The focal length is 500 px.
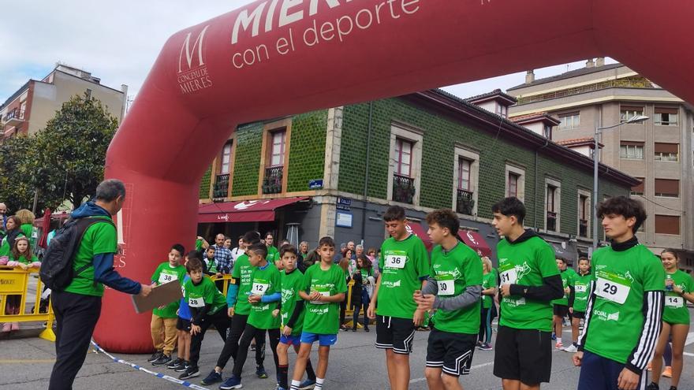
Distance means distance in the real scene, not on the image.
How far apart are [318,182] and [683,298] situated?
10.6 metres

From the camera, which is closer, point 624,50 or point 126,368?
point 624,50

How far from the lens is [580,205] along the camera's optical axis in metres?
26.5

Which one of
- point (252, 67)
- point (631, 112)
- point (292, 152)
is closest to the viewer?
point (252, 67)

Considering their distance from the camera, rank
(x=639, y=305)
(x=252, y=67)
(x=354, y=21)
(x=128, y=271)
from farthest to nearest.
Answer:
(x=128, y=271) > (x=252, y=67) > (x=354, y=21) > (x=639, y=305)

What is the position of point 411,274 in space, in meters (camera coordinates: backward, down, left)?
(-4.69, 0.74, -0.60)

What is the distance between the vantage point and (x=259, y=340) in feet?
18.7

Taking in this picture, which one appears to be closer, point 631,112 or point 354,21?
point 354,21

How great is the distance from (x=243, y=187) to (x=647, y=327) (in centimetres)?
1597

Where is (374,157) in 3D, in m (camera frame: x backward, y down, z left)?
(-16.28, -1.20, -0.88)

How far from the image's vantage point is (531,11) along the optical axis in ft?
12.1

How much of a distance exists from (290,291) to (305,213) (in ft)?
33.1

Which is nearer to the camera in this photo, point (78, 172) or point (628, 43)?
point (628, 43)

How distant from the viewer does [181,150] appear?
6.62 m

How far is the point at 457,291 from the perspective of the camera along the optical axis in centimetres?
416

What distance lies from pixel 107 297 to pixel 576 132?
43711 mm

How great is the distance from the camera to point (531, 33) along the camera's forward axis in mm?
3801

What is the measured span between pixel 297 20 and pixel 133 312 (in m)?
4.29

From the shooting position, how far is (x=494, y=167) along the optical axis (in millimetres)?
20828

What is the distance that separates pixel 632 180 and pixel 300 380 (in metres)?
31.6

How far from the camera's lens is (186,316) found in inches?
239

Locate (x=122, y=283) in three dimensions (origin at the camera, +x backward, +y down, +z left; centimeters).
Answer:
(-386, 68, 172)

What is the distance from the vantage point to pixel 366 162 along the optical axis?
1598cm
